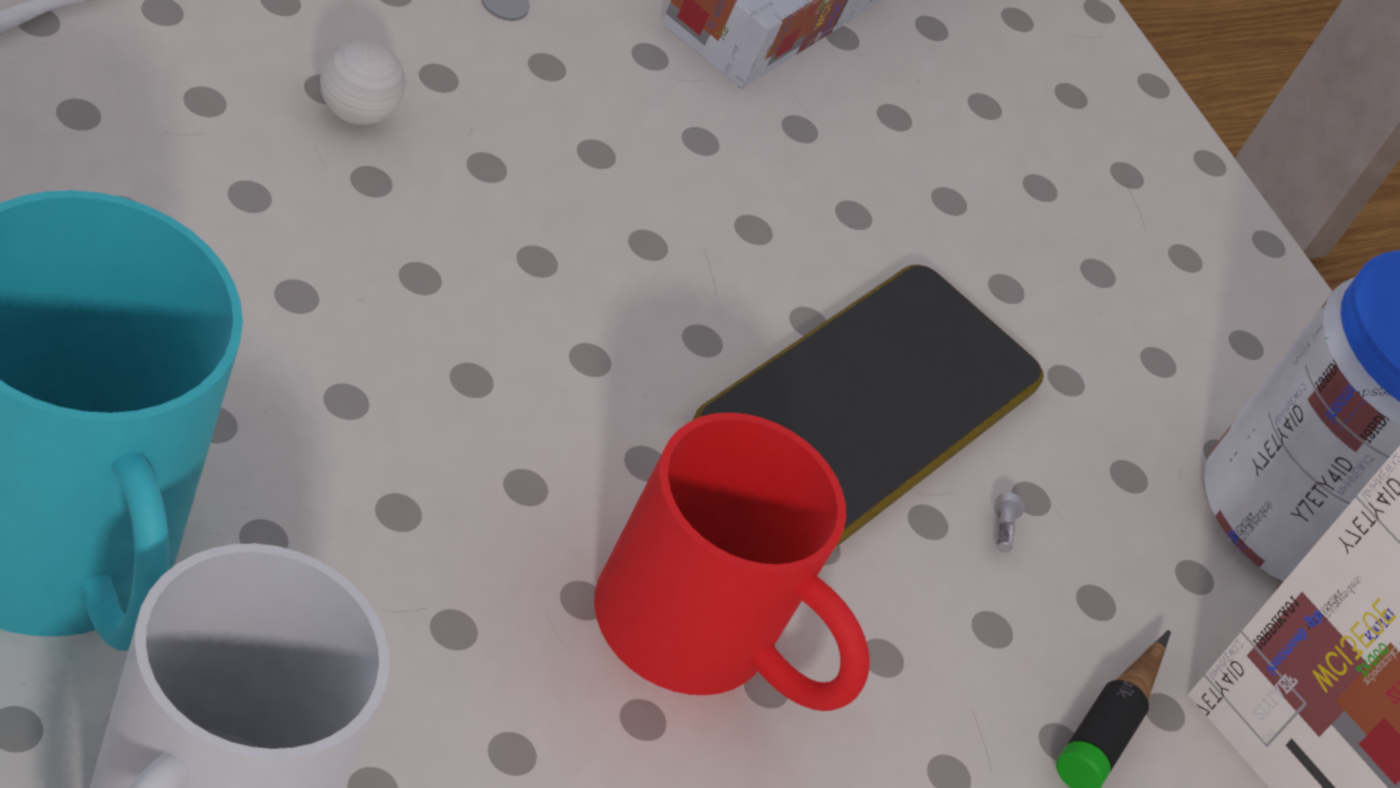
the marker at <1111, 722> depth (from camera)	0.907 m
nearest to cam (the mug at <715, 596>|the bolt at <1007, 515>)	The mug
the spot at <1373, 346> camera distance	0.928 m
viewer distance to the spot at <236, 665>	0.775 m
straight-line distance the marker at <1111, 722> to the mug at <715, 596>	0.169 m
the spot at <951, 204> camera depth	1.090 m
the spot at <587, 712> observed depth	0.858 m
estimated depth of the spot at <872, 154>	1.094 m
